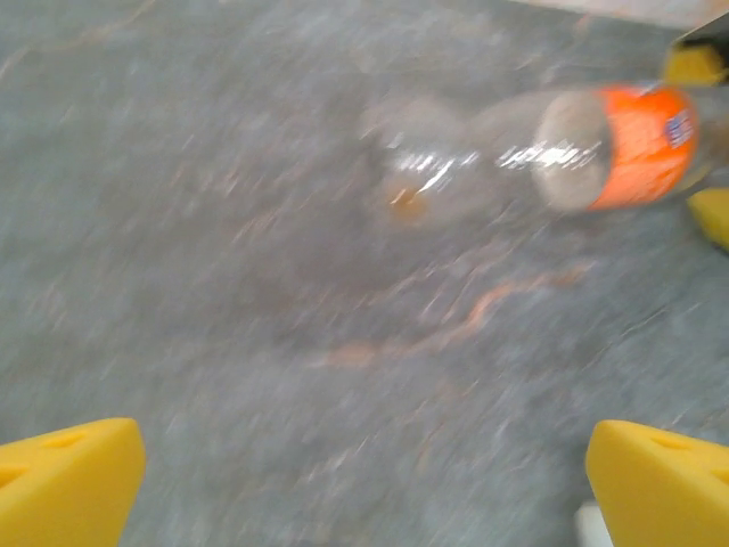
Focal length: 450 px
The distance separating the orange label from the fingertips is 24 centimetres.
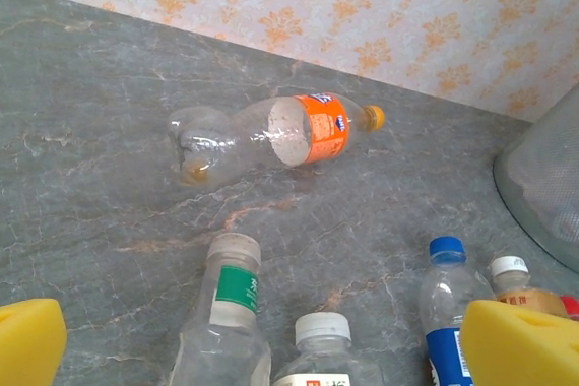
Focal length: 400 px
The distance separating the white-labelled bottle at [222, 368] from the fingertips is 17 centimetres.
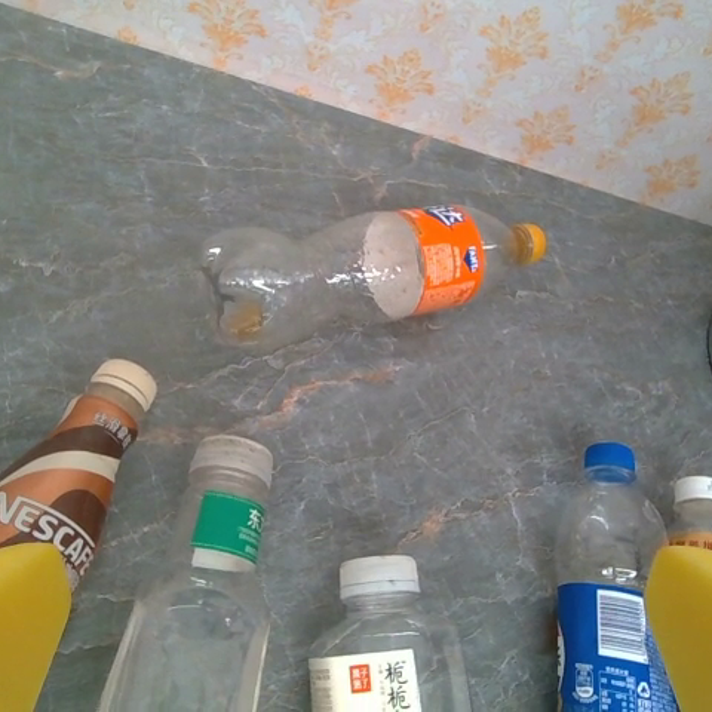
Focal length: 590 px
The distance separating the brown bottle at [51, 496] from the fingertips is 19 centimetres.
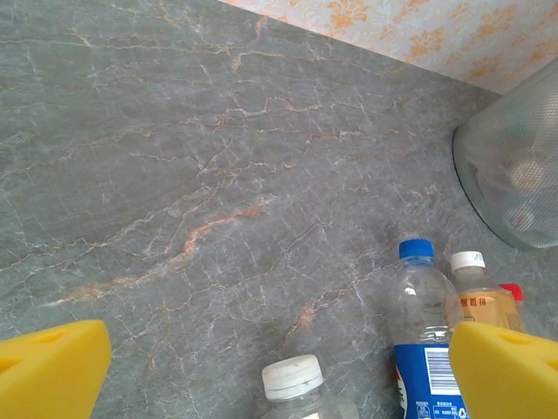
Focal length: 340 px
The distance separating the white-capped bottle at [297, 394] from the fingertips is 15 centimetres.
